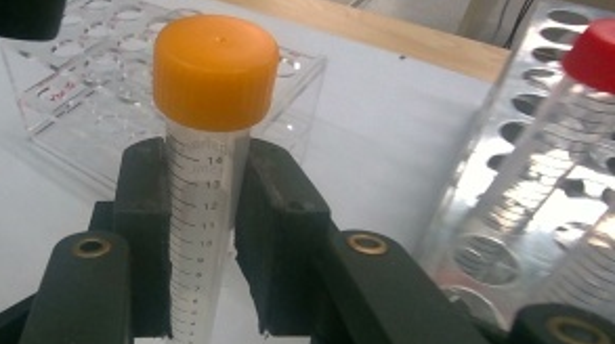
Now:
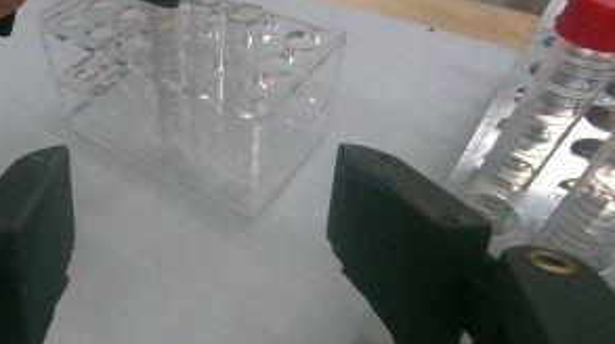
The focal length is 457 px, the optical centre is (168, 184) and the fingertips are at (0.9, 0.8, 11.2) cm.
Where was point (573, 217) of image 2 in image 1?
[582, 270]
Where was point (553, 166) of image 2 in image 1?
[550, 210]
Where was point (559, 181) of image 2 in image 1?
[557, 226]
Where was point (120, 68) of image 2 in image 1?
[87, 88]
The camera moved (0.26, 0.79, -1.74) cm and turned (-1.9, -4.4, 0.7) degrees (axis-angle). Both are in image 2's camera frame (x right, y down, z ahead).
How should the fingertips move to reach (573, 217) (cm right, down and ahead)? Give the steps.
In image 1: (582, 270)
Lens distortion: small
Corrected for the turn = (582, 270) rotated by (1.9, 4.4, -0.7) degrees = (649, 255)
Disparity in x = 649 − 573 = 76 px
Pixels from centre = 649 − 168 = 481 px
Depth = (focal length × move right − pixels from centre × move ahead) ÷ disparity = (457 × 0.26 − 481 × (-1.74)) ÷ 76 = (118.82 − (-836.94)) ÷ 76 = 955.76 ÷ 76 = 12.6 cm
Right of the camera = (x − centre x) × depth ÷ focal length = (573 − 168) × 12.6 ÷ 457 = 11.2 cm
Down from the camera = (y − centre y) × depth ÷ focal length = (217 − 184) × 12.6 ÷ 457 = 0.9 cm
From the fingertips = (right, down, depth) − fingertips = (11.2, 0.9, 12.6) − (0.9, 0.8, 11.2) = (10.3, 0.1, 1.4) cm
Between the fingers? no
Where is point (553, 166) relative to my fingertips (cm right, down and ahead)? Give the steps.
In image 1: (550, 210)
Lens distortion: small
Corrected for the turn = (550, 210) rotated by (1.9, 4.4, -0.7) degrees = (614, 191)
Disparity in x = 614 − 553 = 61 px
Pixels from centre = 614 − 168 = 446 px
Depth = (focal length × move right − pixels from centre × move ahead) ÷ disparity = (457 × 0.26 − 446 × (-1.74)) ÷ 61 = (118.82 − (-776.04)) ÷ 61 = 894.86 ÷ 61 = 14.7 cm
Right of the camera = (x − centre x) × depth ÷ focal length = (553 − 168) × 14.7 ÷ 457 = 12.4 cm
Down from the camera = (y − centre y) × depth ÷ focal length = (166 − 184) × 14.7 ÷ 457 = -0.6 cm
From the fingertips = (right, down, depth) − fingertips = (12.4, -0.6, 14.7) − (0.9, 0.8, 11.2) = (11.5, -1.4, 3.5) cm
Between the fingers? no
